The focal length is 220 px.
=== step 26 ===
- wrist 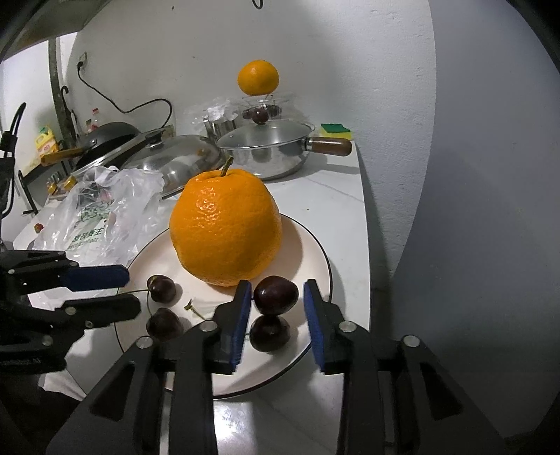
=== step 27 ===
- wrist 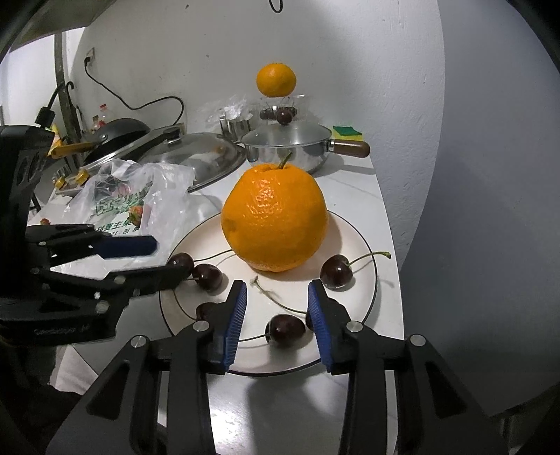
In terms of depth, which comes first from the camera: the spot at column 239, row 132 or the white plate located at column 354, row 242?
white plate located at column 354, row 242
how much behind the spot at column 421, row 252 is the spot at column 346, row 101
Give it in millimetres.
77
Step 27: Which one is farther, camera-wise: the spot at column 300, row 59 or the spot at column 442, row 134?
spot at column 300, row 59
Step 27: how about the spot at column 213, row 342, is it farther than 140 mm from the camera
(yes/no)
No
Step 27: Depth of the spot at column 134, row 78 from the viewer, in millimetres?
585
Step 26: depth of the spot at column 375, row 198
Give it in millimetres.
653
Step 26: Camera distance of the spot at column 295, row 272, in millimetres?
184
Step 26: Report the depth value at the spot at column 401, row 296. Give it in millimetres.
475
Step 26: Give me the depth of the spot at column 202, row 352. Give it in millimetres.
63
